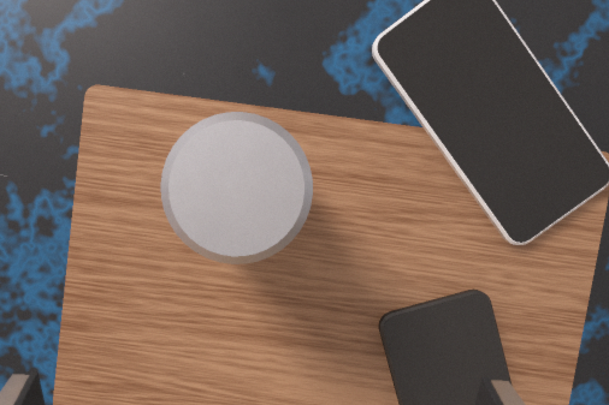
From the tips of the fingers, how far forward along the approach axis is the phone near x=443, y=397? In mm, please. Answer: 171 mm
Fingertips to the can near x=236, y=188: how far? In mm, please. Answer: 117 mm
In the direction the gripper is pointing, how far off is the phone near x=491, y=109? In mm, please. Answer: 240 mm
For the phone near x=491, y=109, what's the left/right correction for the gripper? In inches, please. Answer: right by 5.7 in
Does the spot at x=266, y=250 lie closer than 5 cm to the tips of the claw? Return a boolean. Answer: false
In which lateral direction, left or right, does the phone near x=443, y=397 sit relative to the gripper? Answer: right
